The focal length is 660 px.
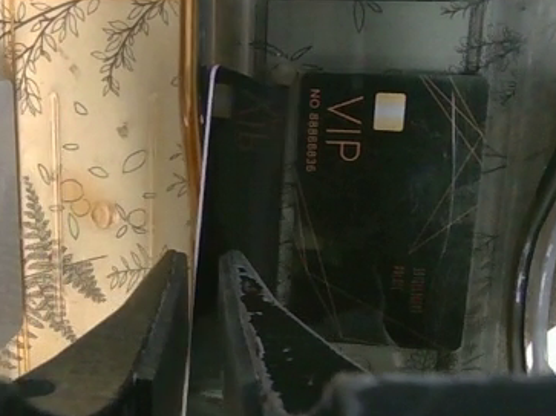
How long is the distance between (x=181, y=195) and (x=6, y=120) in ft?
0.195

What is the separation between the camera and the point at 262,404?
69mm

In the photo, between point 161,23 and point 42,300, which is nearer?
point 161,23

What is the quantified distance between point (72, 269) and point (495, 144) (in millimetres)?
138

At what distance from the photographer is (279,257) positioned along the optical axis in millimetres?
200

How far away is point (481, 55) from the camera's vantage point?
0.192 meters

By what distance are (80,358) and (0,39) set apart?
151 millimetres

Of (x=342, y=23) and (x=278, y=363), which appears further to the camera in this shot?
(x=342, y=23)

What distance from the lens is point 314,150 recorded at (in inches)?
7.62

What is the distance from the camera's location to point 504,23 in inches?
7.46

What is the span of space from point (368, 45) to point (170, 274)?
0.102m

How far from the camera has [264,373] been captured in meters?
0.081

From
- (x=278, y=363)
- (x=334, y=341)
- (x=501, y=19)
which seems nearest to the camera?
(x=278, y=363)

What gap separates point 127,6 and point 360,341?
0.414ft

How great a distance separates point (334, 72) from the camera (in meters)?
0.189

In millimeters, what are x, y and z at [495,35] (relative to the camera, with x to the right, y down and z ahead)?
(60, -48, 191)

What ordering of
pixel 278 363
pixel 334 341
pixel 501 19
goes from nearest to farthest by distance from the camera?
pixel 278 363
pixel 501 19
pixel 334 341

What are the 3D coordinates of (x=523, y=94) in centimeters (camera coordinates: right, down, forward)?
(6.7, -3.2, 19.0)

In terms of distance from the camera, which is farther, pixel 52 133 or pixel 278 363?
pixel 52 133

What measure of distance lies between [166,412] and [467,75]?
0.432 ft

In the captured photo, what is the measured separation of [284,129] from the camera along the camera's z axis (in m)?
0.187

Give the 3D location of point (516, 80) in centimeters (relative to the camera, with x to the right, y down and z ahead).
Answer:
(6.6, -3.6, 19.1)

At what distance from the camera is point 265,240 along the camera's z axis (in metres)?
0.179
